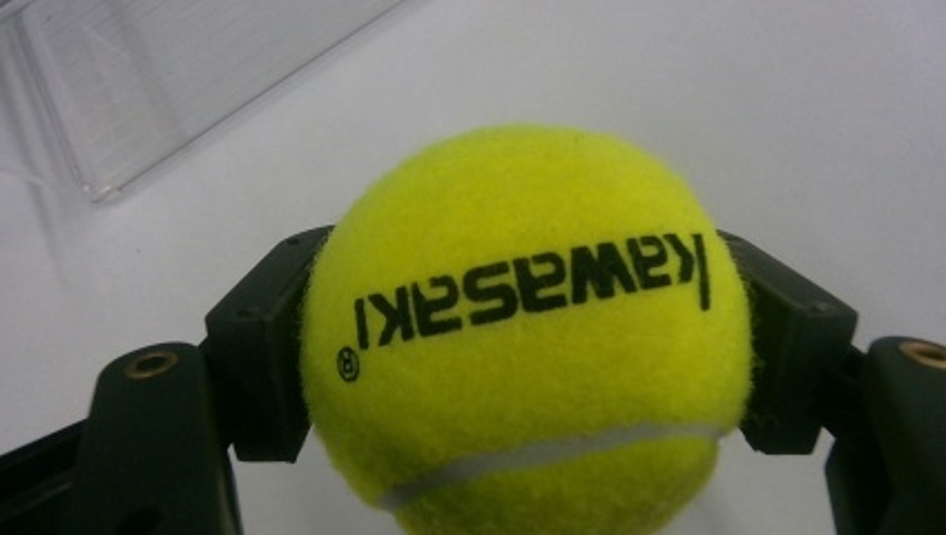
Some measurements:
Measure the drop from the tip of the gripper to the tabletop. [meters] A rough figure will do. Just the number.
0.05
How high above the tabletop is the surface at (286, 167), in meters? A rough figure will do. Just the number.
0.00
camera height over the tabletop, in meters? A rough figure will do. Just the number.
0.16
